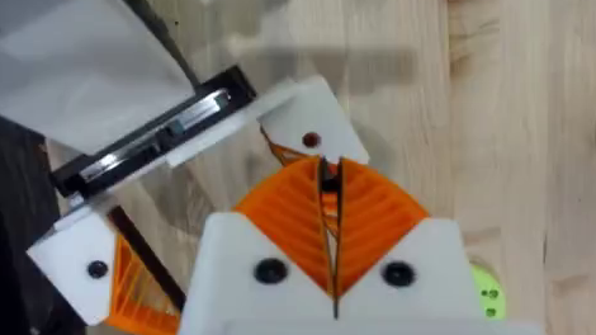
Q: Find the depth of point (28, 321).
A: About 1.447 metres.
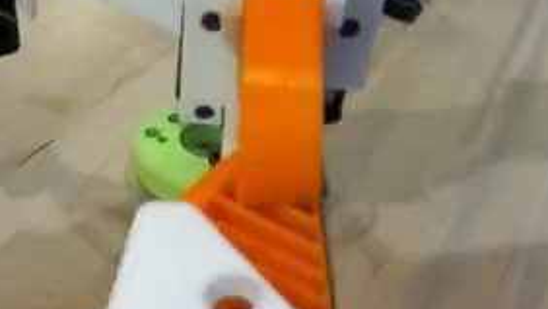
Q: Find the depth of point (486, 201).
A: About 0.425 metres.
